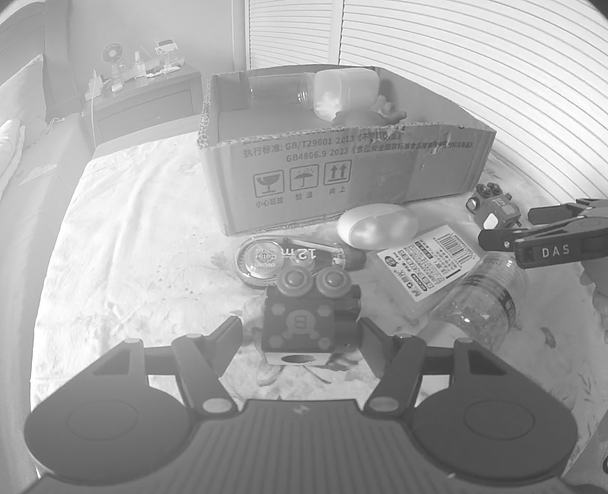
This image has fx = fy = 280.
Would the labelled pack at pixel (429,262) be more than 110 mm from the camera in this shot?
yes
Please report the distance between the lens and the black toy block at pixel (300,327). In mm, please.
The camera sees the black toy block at pixel (300,327) at a depth of 125 mm.
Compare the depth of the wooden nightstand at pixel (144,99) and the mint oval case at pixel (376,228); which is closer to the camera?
Looking at the wooden nightstand at pixel (144,99) and the mint oval case at pixel (376,228), the camera sits closer to the mint oval case.
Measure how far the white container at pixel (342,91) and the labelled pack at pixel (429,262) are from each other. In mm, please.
The segment joining the white container at pixel (342,91) and the labelled pack at pixel (429,262) has a length of 228 mm.
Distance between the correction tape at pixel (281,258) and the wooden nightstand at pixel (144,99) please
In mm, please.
From the correction tape at pixel (281,258) to the wooden nightstand at pixel (144,99) it is 1003 mm.
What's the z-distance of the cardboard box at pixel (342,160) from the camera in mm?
The cardboard box at pixel (342,160) is at a depth of 183 mm.
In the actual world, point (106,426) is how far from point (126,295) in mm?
A straight line from point (106,426) to point (126,295) would be 153 mm long.
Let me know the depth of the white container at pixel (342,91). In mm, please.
The depth of the white container at pixel (342,91) is 290 mm.
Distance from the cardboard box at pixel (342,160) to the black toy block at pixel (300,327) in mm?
The black toy block at pixel (300,327) and the cardboard box at pixel (342,160) are 117 mm apart.
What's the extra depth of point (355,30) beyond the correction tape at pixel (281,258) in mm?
The depth of point (355,30) minus the depth of the correction tape at pixel (281,258) comes out to 377 mm.
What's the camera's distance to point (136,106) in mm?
Relative to the camera, point (136,106) sits at a depth of 799 mm.
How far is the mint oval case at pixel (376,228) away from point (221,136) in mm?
The straight-line distance between the mint oval case at pixel (376,228) and point (221,136) is 213 mm.
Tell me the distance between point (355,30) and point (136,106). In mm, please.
In the real scene, point (355,30) and point (136,106) are separated by 779 mm, point to point.
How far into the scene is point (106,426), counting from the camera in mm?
The camera sees point (106,426) at a depth of 43 mm.
